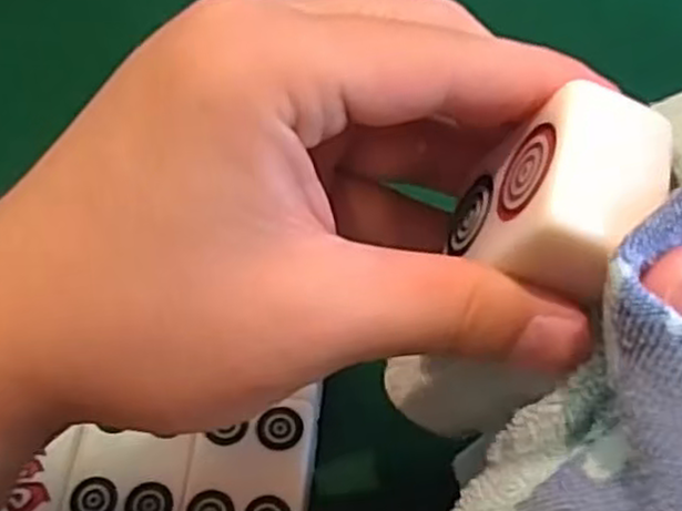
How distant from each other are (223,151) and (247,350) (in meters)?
0.037

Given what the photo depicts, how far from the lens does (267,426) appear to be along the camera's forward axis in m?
0.246

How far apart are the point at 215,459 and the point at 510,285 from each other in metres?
0.119

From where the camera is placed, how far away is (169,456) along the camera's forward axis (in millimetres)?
241

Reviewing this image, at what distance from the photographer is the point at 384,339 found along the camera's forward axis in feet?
0.518

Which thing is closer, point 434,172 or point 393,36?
point 393,36

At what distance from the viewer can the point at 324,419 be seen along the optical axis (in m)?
0.273

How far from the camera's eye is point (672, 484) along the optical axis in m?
0.138

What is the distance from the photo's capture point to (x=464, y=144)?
7.76 inches

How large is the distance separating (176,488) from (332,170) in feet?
0.354

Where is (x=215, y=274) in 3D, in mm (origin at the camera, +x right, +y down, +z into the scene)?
(-23, 4, 147)

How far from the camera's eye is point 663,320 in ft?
0.453

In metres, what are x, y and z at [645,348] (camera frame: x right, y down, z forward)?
(0.052, 0.016, 0.140)

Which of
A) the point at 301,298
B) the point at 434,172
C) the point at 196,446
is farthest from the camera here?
the point at 196,446

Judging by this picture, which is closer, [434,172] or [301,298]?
[301,298]

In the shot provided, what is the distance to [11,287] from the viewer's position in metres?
0.149

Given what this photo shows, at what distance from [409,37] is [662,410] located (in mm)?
81

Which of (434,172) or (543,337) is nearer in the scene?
(543,337)

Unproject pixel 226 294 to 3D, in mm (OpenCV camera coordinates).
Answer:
(-21, 7, 148)

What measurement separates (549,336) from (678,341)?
31 millimetres

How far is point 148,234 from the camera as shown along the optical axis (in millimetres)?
144

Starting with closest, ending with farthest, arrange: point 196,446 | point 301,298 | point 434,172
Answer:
point 301,298 → point 434,172 → point 196,446

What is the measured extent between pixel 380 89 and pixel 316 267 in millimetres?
35
